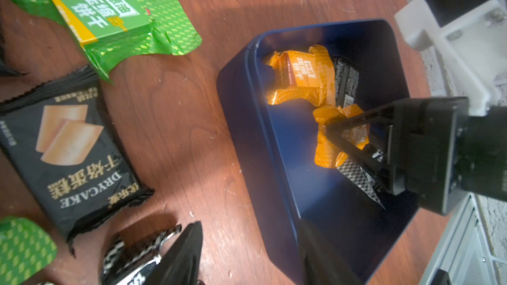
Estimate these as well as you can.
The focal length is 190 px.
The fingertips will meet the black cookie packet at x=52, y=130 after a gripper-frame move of 10.7 cm left, 3.7 cm up and 2.6 cm forward.
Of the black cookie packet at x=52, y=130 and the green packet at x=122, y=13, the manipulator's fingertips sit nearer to the black cookie packet.
